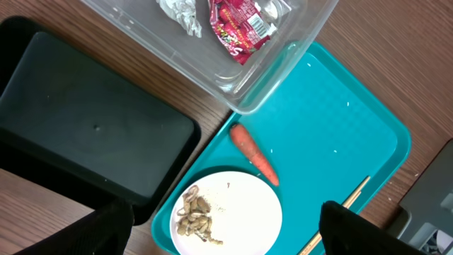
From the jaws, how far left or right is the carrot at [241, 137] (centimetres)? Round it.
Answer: right 2 cm
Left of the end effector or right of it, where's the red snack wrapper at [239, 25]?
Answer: right
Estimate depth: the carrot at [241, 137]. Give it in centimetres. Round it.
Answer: 34 cm
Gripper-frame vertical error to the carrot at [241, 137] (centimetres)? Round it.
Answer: down 9 cm
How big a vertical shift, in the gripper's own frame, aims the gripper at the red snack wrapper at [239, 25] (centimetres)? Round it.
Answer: up 6 cm
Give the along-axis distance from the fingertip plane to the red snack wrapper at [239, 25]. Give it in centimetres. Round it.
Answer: 27 cm
